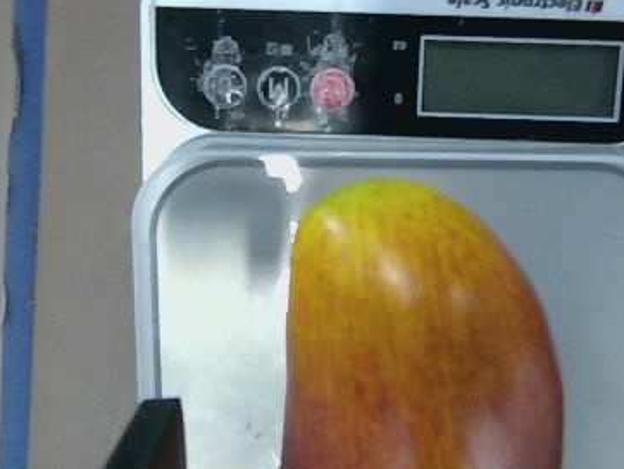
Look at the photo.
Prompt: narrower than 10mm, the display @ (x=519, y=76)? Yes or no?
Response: no

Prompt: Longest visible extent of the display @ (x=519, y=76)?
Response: 56mm

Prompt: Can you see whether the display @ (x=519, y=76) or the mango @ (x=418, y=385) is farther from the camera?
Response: the display

